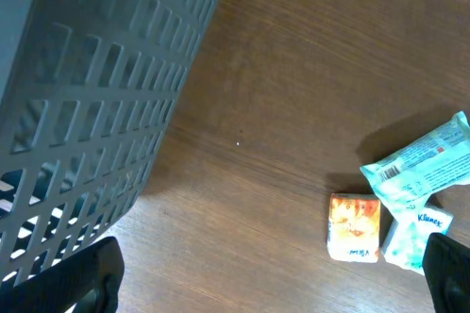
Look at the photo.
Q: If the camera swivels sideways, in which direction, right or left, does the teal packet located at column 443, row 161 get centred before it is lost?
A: Right
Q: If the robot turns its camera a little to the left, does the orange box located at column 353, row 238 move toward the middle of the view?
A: No
